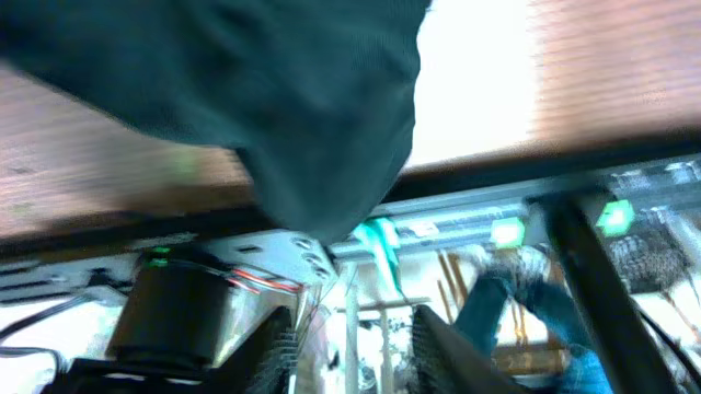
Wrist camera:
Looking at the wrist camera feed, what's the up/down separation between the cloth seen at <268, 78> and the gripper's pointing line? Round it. The gripper-frame vertical offset from the gripper line to the cloth seen at <268, 78> comes out to 2 in up.
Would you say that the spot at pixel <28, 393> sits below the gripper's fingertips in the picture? Yes.
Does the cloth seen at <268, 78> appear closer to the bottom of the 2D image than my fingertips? No.
